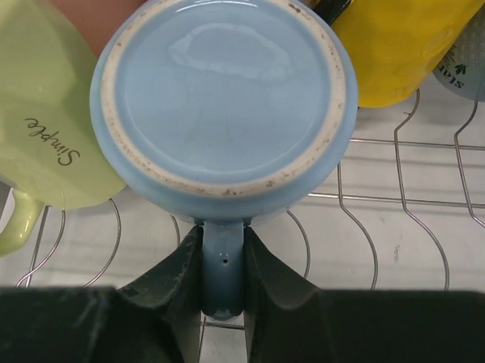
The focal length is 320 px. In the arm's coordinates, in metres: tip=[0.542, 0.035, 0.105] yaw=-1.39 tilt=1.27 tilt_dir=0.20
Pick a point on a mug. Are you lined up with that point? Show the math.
Mug: pixel (29, 62)
Going straight down, the gripper lands at: (223, 234)
Offset right in the picture ≈ -0.068 m
Offset up in the picture ≈ 0.049 m
Picture right, in the arm's axes = (cos(yaw), sin(yaw)) = (cos(-1.39), sin(-1.39)) = (0.180, -0.984)
Picture up, in the arm's axes = (-sin(yaw), cos(yaw)) = (0.984, 0.180)
Move = offset right × picture right + offset up × picture up = -0.068 × (0.180, -0.984) + 0.049 × (0.984, 0.180) = (0.036, 0.076) m
Goal = tip + move = (0.542, 0.035) + (0.036, 0.076) = (0.578, 0.111) m
Length of the move = √(0.036² + 0.076²) = 0.084 m
Lined up (within 0.02 m)? 0.084 ≥ 0.02, so no
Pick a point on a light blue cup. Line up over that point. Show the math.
Light blue cup: pixel (224, 99)
Going straight down, the gripper lands at: (223, 234)
Offset right in the picture ≈ 0.003 m
Offset up in the picture ≈ 0.037 m
Picture right, in the arm's axes = (cos(yaw), sin(yaw)) = (cos(-1.39), sin(-1.39)) = (0.180, -0.984)
Picture up, in the arm's axes = (-sin(yaw), cos(yaw)) = (0.984, 0.180)
Move = offset right × picture right + offset up × picture up = 0.003 × (0.180, -0.984) + 0.037 × (0.984, 0.180) = (0.037, 0.004) m
Goal = tip + move = (0.542, 0.035) + (0.037, 0.004) = (0.579, 0.039) m
Length of the move = √(0.037² + 0.004²) = 0.037 m
Lined up before moving (within 0.02 m)? 0.037 ≥ 0.02, so no
